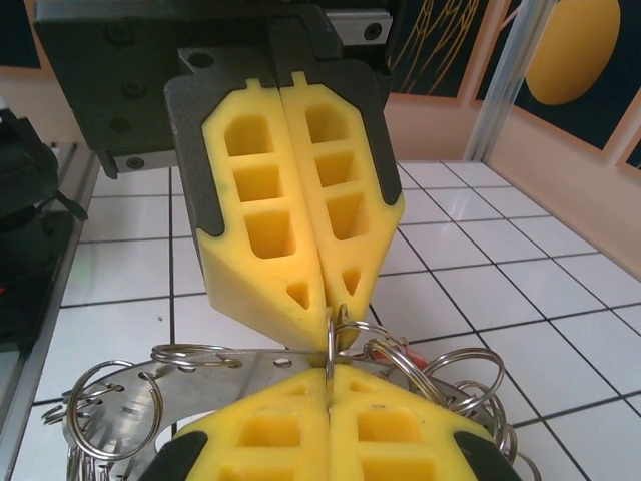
Who's closer to the camera, the surface at [527, 221] or the flat grey metal plate seen at [230, 373]? The flat grey metal plate seen at [230, 373]
Depth reading at the surface at [256, 217]? 8.8 centimeters
What's the distance to the surface at [529, 437] from the camera position? 32.5 centimeters
the depth at the surface at [266, 98]? 9.4 centimeters
